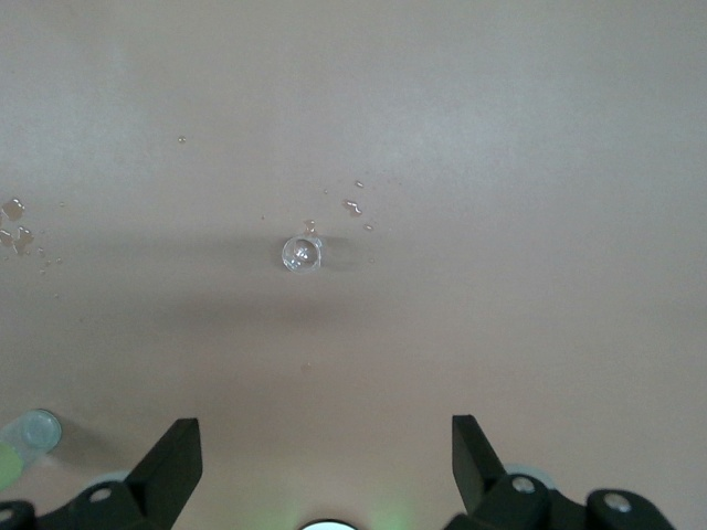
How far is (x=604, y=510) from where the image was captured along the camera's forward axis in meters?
0.09

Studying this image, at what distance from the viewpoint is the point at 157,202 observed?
24.25 inches

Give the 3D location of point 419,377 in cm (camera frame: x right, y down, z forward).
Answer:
(9.8, 17.1, 66.1)

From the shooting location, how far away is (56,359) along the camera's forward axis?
67.0 centimetres

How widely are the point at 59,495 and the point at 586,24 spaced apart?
1.08 m

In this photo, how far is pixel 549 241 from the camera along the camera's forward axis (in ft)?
2.02

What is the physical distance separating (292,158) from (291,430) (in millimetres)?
423

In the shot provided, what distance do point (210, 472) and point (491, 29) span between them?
79.0cm

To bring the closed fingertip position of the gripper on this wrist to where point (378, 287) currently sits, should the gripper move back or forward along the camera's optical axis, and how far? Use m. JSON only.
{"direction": "forward", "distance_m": 0.470}

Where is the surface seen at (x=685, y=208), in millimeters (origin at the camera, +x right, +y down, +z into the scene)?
(467, -83, 599)

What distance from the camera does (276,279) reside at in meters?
0.64

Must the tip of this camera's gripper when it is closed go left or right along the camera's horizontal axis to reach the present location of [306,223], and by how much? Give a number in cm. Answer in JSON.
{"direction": "left", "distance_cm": 6.0}

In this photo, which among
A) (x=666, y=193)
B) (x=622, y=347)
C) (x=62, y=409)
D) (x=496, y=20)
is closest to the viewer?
(x=496, y=20)

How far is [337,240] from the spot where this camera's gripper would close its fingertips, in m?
0.47

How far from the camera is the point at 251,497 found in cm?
71.2

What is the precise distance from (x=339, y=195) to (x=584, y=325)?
414 mm

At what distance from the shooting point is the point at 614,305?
24.83 inches

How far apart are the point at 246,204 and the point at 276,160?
0.251ft

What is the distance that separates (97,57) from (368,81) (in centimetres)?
37.1

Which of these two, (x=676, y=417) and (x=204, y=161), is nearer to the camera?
(x=204, y=161)

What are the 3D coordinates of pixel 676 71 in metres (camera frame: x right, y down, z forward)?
(0.426, -0.260, 0.564)

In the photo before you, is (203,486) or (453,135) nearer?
(453,135)

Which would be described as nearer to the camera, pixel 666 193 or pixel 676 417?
pixel 666 193

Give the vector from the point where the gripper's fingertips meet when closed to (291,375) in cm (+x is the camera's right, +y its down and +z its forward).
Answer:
(-9.0, 11.0, 50.2)

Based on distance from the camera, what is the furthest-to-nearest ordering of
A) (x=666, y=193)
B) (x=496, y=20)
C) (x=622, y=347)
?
(x=622, y=347) → (x=666, y=193) → (x=496, y=20)

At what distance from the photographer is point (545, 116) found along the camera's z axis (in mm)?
579

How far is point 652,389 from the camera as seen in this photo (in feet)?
2.15
